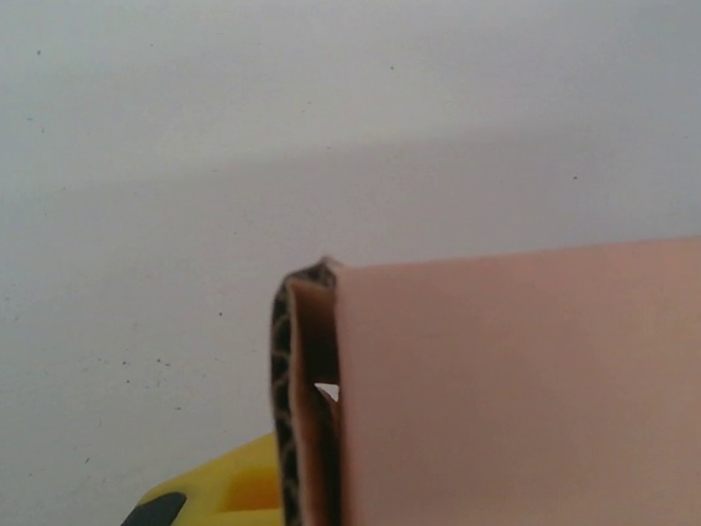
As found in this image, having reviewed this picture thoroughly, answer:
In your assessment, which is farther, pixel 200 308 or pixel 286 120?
pixel 286 120

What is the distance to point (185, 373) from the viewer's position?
5.97 inches

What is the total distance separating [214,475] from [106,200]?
0.14 m

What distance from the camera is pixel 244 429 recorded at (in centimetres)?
14.9

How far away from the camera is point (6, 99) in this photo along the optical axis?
0.595 feet

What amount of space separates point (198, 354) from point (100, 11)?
170 millimetres

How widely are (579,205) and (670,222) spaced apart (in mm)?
55

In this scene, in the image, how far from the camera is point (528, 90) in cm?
27.5

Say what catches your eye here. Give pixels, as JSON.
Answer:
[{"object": "pink card", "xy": [526, 398]}]

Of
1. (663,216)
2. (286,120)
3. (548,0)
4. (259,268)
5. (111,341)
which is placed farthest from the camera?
(548,0)

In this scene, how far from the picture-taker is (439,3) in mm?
294

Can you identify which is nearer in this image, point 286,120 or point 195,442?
point 195,442

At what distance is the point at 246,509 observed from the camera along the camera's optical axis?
0.225ft

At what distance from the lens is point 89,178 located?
0.17 metres

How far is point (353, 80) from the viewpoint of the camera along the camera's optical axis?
23.9 centimetres

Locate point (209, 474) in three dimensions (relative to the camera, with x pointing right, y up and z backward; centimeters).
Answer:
(-2.1, -3.1, -6.9)

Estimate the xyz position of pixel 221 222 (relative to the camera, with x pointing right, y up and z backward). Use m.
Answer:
(-0.049, 0.015, -0.181)

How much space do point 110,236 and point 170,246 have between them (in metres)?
0.02
